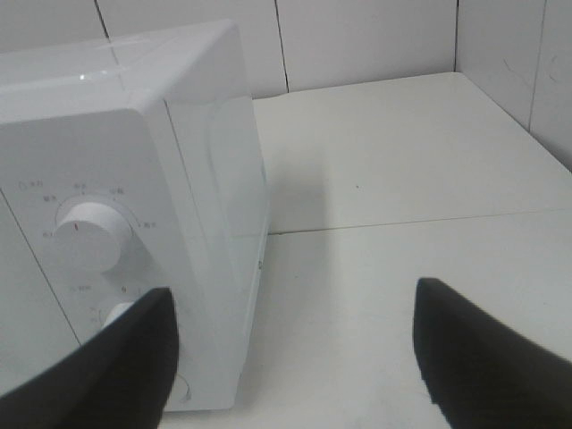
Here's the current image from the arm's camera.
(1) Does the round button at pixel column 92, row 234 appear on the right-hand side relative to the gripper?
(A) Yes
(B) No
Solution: (B)
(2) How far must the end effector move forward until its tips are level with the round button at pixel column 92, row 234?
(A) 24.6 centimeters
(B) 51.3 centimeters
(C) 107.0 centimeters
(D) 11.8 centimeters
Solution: (D)
